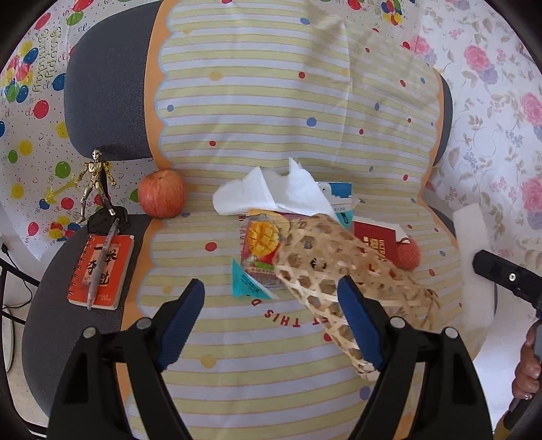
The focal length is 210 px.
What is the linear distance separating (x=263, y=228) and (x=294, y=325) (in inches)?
4.43

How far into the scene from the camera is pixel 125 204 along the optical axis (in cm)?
44.3

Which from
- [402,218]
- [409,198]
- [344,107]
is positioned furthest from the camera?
[409,198]

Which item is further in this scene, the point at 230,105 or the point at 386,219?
the point at 386,219

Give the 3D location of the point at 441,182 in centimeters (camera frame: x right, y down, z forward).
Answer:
(62.1, -16.6, 55.9)

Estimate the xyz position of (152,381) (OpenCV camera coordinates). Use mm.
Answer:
(-36, 46, 43)

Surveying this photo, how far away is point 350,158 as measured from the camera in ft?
1.070

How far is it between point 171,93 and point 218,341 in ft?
0.974

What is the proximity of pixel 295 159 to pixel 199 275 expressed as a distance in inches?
8.57

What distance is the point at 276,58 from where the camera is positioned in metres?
0.204

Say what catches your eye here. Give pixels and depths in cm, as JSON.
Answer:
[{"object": "striped cloth", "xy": [254, 102], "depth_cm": 23.5}]

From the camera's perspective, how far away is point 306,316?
0.189 metres

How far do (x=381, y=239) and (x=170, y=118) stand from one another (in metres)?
0.320

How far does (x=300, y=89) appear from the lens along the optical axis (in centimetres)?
23.2

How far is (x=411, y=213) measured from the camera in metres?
0.380

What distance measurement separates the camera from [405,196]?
42.0 cm

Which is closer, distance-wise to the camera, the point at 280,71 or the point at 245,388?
the point at 245,388

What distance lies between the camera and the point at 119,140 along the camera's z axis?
22.7 centimetres
